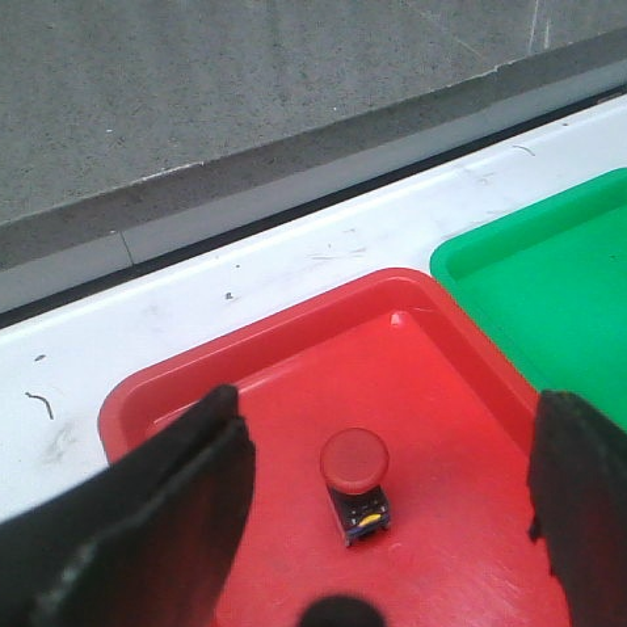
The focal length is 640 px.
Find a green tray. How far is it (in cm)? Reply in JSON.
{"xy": [598, 287], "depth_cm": 54.9}
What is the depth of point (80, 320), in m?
0.52
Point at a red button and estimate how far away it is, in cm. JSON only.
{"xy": [353, 455], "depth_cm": 35.3}
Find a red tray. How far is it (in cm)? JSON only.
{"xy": [379, 354], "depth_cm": 49.7}
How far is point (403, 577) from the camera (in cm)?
38.2
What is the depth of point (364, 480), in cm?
34.4
